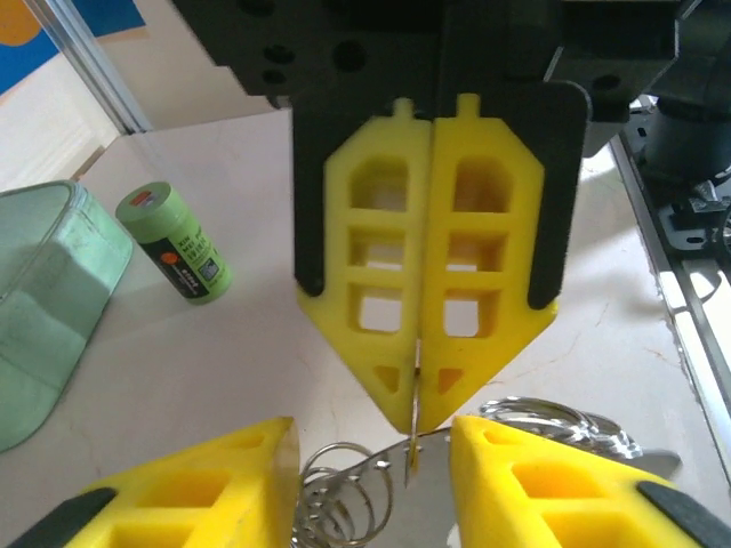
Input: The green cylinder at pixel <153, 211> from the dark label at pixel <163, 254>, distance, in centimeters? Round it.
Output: 4 centimeters.
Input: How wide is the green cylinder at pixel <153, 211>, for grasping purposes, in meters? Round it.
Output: 0.05 meters.
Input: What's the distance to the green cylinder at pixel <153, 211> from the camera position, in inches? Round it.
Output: 14 inches.
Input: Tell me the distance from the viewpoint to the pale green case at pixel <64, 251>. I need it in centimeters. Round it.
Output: 40 centimeters.
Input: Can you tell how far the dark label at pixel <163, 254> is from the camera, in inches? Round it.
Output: 15 inches.
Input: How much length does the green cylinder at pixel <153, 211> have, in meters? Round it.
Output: 0.11 meters.
